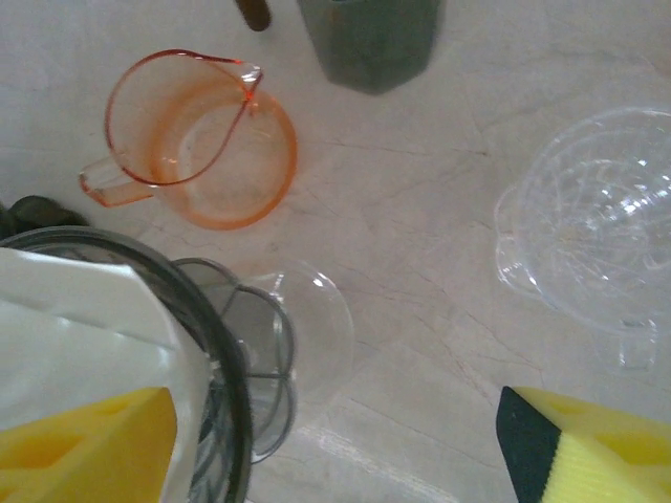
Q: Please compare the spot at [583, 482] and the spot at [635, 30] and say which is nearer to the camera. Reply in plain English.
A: Between the spot at [583, 482] and the spot at [635, 30], the one closer to the camera is the spot at [583, 482].
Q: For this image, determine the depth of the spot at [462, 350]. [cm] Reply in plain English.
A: Relative to the camera, the spot at [462, 350] sits at a depth of 26.7 cm.
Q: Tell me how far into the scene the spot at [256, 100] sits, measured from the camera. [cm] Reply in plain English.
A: The range from the camera to the spot at [256, 100] is 30.0 cm.
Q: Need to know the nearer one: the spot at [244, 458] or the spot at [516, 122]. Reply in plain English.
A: Comparing how far the spot at [244, 458] and the spot at [516, 122] are from the camera, the nearer is the spot at [244, 458].
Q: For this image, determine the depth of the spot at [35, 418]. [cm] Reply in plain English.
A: The spot at [35, 418] has a depth from the camera of 12.8 cm.
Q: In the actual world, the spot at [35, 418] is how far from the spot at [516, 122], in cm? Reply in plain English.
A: Between the spot at [35, 418] and the spot at [516, 122], the distance is 29.3 cm.
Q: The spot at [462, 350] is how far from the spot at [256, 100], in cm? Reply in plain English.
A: Between the spot at [256, 100] and the spot at [462, 350], the distance is 22.7 cm.
